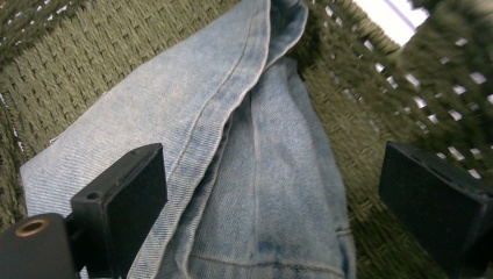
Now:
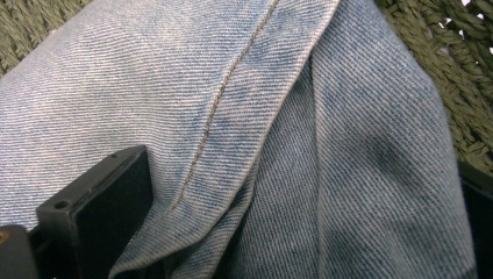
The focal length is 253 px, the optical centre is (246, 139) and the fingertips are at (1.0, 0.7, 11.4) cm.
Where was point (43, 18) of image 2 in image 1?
[91, 80]
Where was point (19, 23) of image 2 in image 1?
[75, 84]
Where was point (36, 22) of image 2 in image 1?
[86, 83]
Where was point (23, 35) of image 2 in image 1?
[78, 92]
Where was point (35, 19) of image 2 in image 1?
[86, 80]
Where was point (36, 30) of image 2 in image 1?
[86, 88]
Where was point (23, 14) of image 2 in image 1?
[78, 78]
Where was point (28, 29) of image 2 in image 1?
[80, 87]
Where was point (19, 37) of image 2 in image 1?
[75, 93]
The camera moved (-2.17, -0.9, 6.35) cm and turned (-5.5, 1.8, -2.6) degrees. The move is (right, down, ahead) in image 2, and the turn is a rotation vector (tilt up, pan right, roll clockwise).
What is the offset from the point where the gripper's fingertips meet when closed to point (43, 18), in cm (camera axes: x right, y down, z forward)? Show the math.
In image 1: (91, 80)
Lens distortion: small
Corrected for the turn = (91, 80) rotated by (5.5, -1.8, 2.6) degrees = (79, 45)
Disparity in x = 79 - 43 = 36 px
Pixels from centre = 79 - 246 = -167 px
Depth = (focal length * move right - pixels from centre * move ahead) / disparity = (253 * (-2.17) - (-167) * 6.35) / 36 = (-549.01 - (-1060.45)) / 36 = 511.44 / 36 = 14.2 cm
Right of the camera ~ -11.5 cm
Down from the camera ~ -6.9 cm
Offset = (right, down, depth) - fingertips = (-11.5, -6.9, 14.2) - (1.0, 0.7, 11.4) = (-12.5, -7.6, 2.8) cm
Would the fingertips close on that exact spot? no
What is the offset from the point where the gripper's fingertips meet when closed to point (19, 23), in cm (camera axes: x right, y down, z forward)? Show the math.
In image 1: (75, 84)
Lens distortion: small
Corrected for the turn = (75, 84) rotated by (5.5, -1.8, 2.6) degrees = (62, 48)
Disparity in x = 62 - 19 = 43 px
Pixels from centre = 62 - 246 = -184 px
Depth = (focal length * move right - pixels from centre * move ahead) / disparity = (253 * (-2.17) - (-184) * 6.35) / 43 = (-549.01 - (-1168.4)) / 43 = 619.39 / 43 = 14.4 cm
Right of the camera = (x - centre x) * depth / focal length = (19 - 246) * 14.4 / 253 = -12.9 cm
Down from the camera = (y - centre y) * depth / focal length = (23 - 139) * 14.4 / 253 = -6.6 cm
Offset = (right, down, depth) - fingertips = (-12.9, -6.6, 14.4) - (1.0, 0.7, 11.4) = (-13.9, -7.3, 3.0) cm
Would the fingertips close on that exact spot? no
